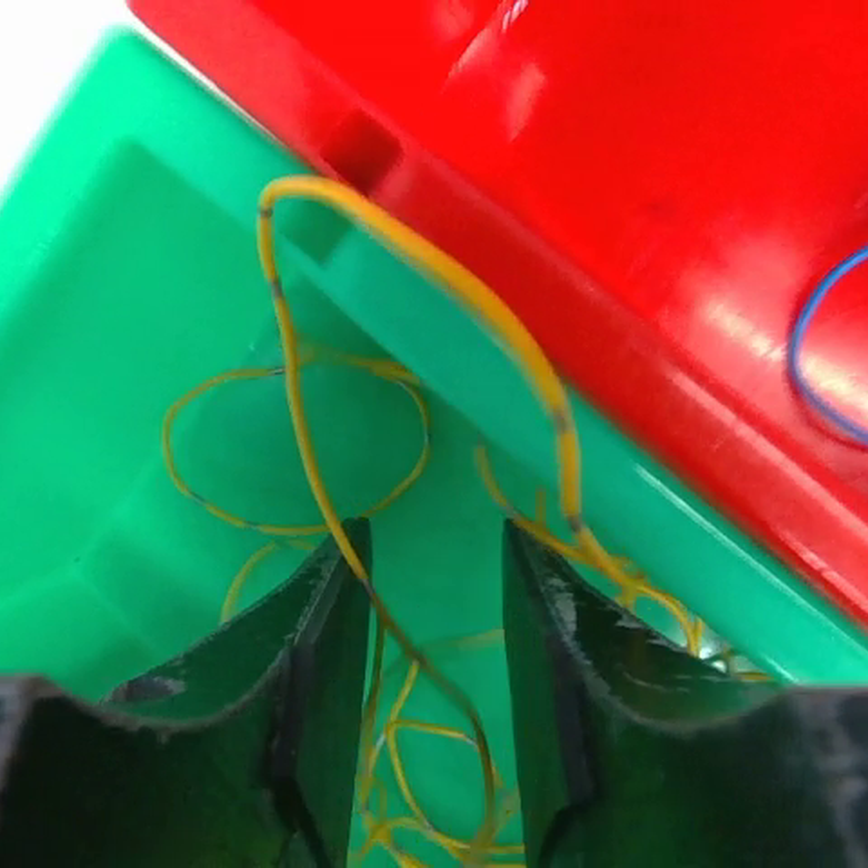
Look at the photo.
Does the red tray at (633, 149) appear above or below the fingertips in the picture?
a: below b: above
b
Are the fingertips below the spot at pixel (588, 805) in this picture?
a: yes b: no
b
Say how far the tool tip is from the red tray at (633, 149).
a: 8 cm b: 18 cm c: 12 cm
a
